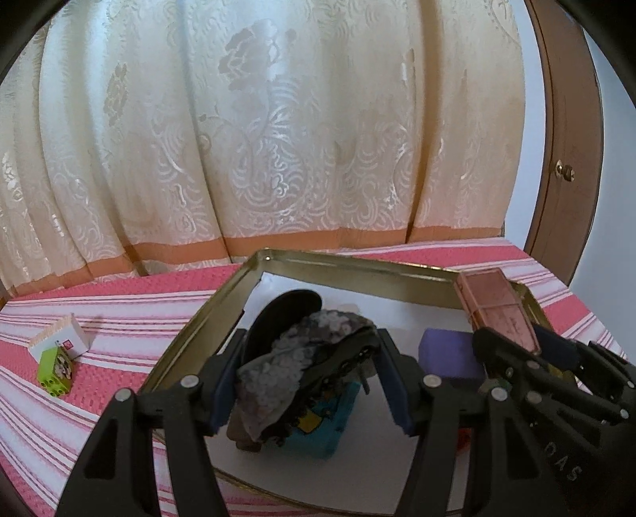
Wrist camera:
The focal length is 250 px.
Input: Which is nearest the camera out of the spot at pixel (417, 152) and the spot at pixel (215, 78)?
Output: The spot at pixel (215, 78)
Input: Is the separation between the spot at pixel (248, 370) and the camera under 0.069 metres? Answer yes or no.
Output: No
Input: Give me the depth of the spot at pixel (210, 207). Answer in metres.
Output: 0.276 metres
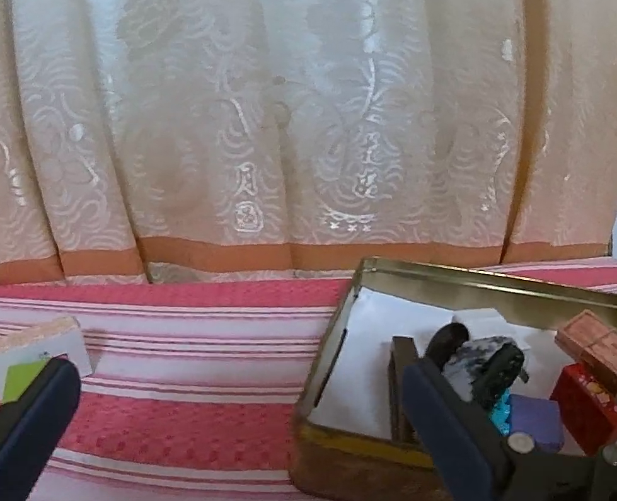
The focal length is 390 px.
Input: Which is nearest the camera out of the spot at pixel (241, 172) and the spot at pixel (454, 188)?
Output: The spot at pixel (241, 172)
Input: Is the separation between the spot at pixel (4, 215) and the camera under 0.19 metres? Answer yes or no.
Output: No
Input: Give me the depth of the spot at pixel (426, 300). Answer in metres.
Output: 0.325 metres
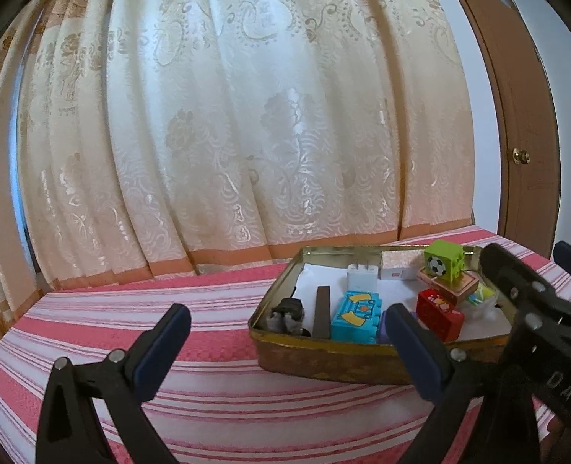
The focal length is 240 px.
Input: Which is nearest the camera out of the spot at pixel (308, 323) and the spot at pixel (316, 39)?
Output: The spot at pixel (308, 323)
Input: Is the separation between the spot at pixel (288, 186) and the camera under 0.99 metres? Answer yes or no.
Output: Yes
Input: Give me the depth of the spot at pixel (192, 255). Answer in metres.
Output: 0.440 metres
